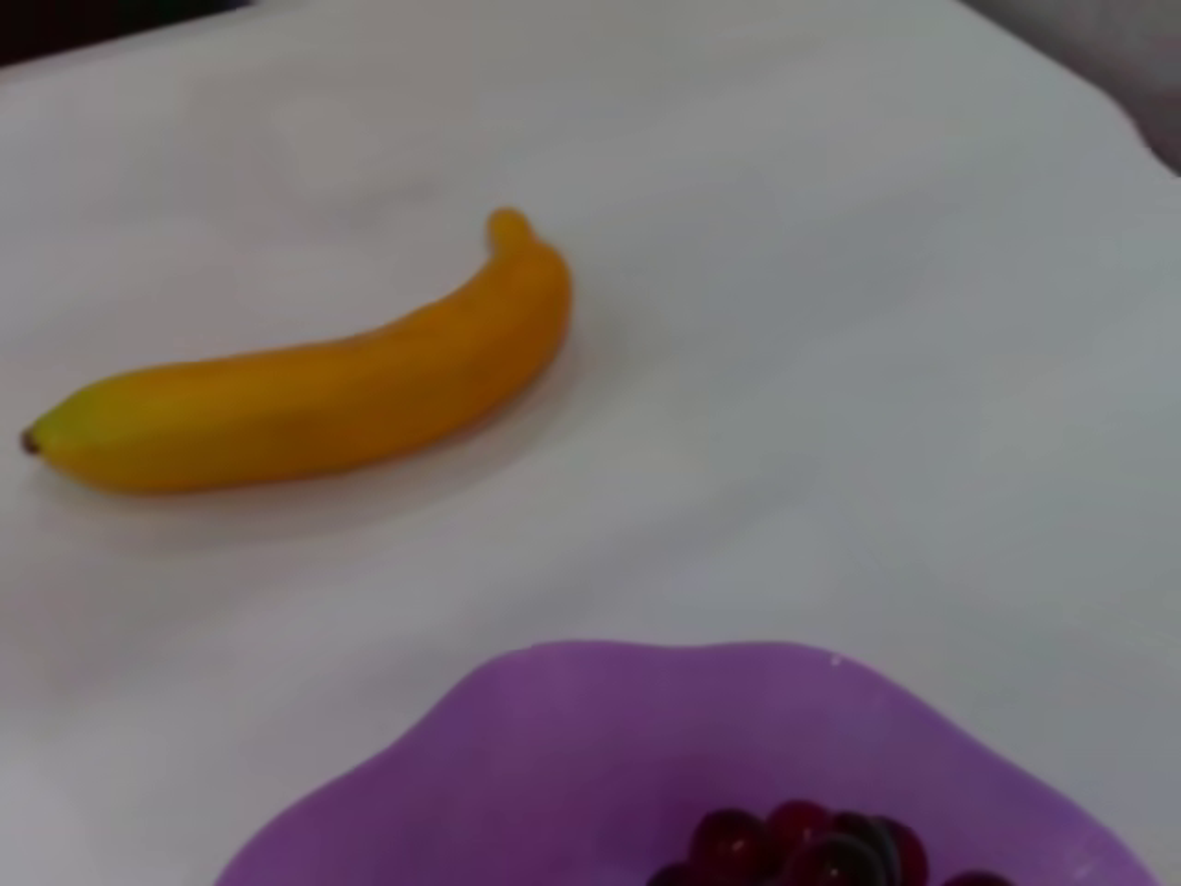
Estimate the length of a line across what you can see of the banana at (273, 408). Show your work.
Physical span ≈ 18.4 cm
Edges: (93, 486), (571, 281)
Span in the image = √((571 - 93)² + (486 - 281)²) = 520 px
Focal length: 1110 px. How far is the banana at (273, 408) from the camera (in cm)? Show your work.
Depth = focal length × physical span / span in the image = 1110 × 18.4 / 520 = 39.3 cm
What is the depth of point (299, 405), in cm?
37.1
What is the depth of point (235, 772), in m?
0.326
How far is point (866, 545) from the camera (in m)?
0.379
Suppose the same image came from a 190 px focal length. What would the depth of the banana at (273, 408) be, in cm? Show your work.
Depth = focal length × physical span / span in the image = 190 × 18.4 / 520 = 6.7 cm
